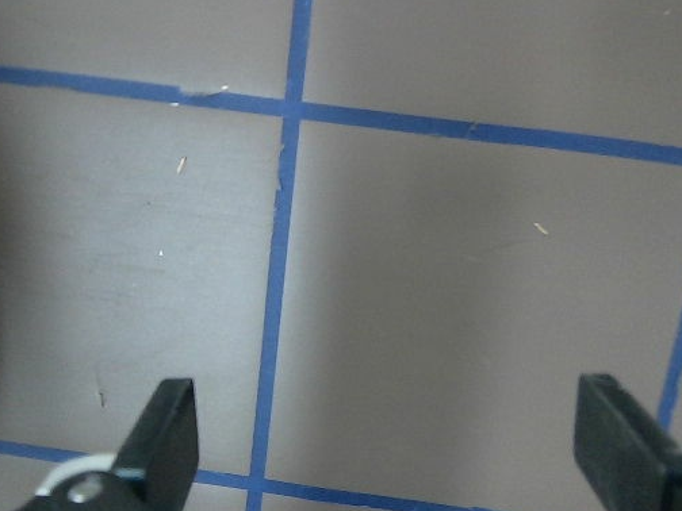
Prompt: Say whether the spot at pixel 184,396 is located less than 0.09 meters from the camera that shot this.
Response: Nope

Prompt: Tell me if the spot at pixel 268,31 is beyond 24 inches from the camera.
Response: Nope

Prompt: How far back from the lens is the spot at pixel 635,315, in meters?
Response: Roughly 0.363 meters

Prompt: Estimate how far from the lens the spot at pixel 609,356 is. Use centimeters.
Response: Roughly 36.9 centimeters

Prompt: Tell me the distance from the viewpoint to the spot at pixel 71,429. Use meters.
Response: Roughly 0.399 meters

